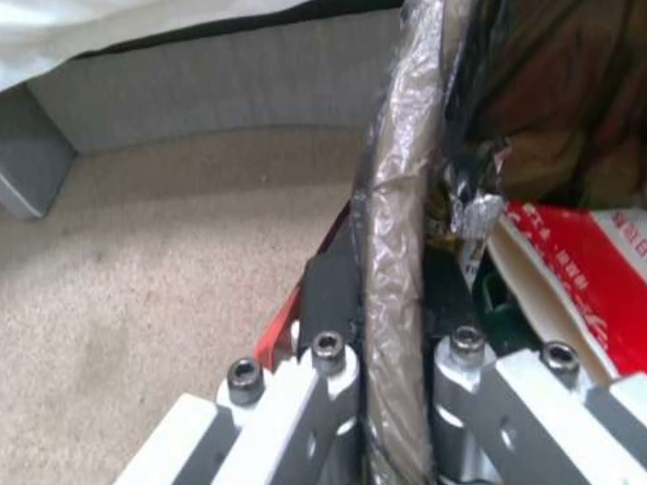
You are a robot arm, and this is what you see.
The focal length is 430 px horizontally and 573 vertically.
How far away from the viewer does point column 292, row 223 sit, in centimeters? Somewhere near 50.0 cm.
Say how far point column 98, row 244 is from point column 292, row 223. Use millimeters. Around 244 mm.
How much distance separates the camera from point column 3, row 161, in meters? That's 0.502 m.
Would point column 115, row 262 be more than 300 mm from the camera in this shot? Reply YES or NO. YES
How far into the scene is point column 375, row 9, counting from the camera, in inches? Approximately 16.5 in.
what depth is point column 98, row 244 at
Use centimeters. About 52.9 cm from the camera.
